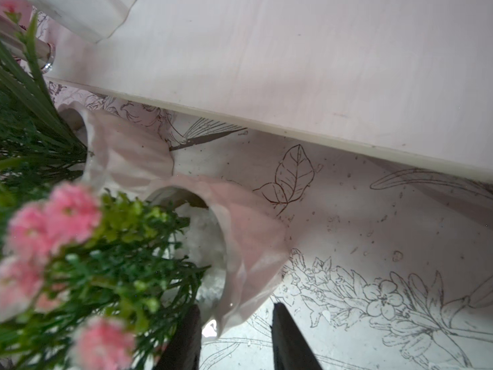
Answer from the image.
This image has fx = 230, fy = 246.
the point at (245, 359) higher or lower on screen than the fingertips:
lower
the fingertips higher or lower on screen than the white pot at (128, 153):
lower
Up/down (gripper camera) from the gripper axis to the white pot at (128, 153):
up
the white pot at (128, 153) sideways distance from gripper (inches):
left 3.5
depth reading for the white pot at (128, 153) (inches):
7.3
